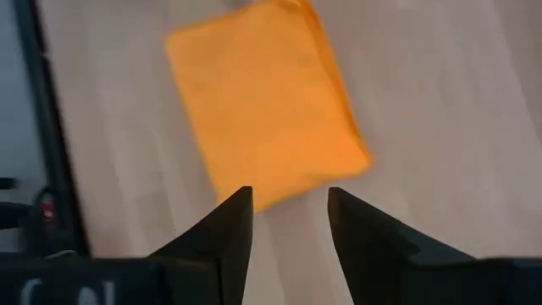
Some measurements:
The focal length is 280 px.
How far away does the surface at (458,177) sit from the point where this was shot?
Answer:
The depth is 27.0 centimeters.
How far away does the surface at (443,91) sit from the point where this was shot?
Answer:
The depth is 27.4 centimeters.
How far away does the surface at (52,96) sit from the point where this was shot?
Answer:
The depth is 29.7 centimeters.
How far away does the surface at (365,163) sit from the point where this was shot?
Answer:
The depth is 26.7 centimeters.
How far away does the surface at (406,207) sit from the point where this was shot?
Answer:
The depth is 27.2 centimeters.
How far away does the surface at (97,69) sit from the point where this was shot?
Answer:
The depth is 29.5 centimeters.
